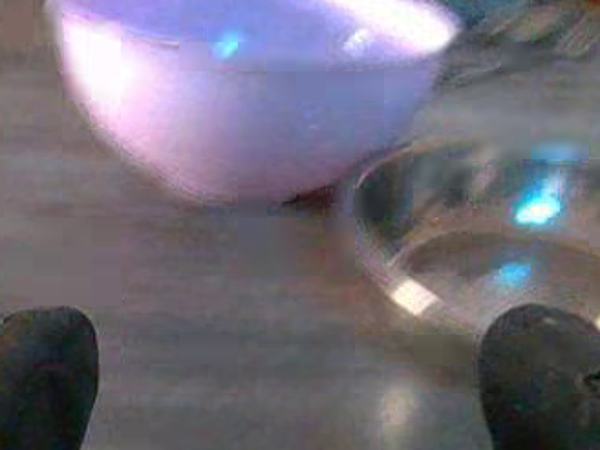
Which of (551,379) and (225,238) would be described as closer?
(551,379)

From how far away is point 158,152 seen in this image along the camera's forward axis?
245 mm

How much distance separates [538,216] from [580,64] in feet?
0.92

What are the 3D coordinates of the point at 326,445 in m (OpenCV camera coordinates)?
(0.006, 0.050, 0.167)

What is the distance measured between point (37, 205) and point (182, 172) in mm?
51

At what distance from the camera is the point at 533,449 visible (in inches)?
3.19

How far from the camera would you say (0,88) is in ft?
1.13

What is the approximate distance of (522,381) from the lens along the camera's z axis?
8.6cm

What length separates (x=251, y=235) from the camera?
0.25 meters

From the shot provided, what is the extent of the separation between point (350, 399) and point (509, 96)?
288 mm

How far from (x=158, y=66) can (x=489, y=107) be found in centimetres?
23.3

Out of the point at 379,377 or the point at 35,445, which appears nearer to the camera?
the point at 35,445

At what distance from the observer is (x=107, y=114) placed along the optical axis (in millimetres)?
247

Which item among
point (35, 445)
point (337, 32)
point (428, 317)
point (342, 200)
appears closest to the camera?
point (35, 445)

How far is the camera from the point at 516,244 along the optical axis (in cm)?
25.2

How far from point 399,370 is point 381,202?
0.06 meters

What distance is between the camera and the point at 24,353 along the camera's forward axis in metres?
0.08

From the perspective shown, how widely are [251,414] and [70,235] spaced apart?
3.83 inches

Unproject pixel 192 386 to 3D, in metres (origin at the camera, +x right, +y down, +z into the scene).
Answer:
(-0.026, 0.040, 0.178)

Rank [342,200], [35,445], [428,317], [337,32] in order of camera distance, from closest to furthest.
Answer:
[35,445]
[428,317]
[342,200]
[337,32]

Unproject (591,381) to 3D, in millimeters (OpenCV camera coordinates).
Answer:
(29, 16, 75)

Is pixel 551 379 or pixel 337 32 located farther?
pixel 337 32

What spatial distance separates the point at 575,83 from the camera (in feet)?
1.52
